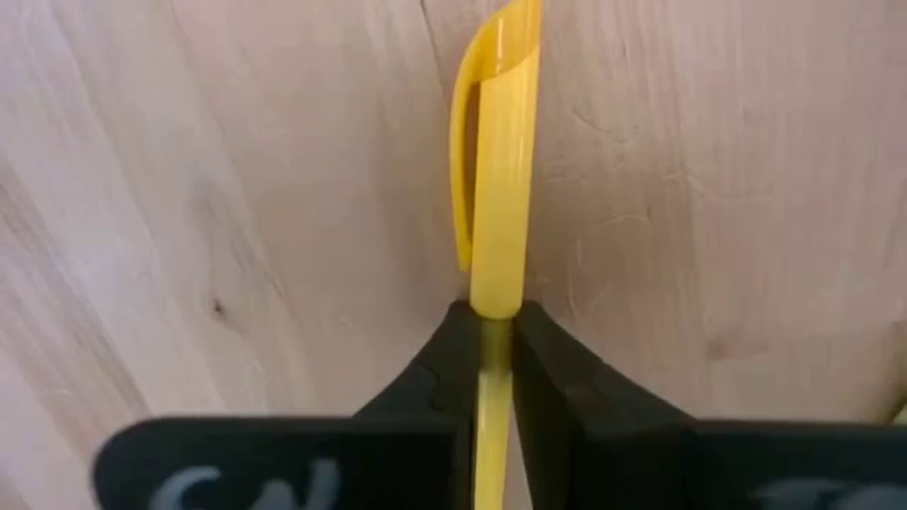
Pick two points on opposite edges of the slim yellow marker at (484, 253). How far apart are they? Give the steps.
Real span ~ 1.4 cm
Edges: (457, 251), (524, 256)
Span in the image = sqrt((524 - 457)**2 + (256 - 251)**2) = 67 px
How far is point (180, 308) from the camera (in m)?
0.10
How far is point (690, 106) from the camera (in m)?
0.09
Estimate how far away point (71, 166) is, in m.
0.09
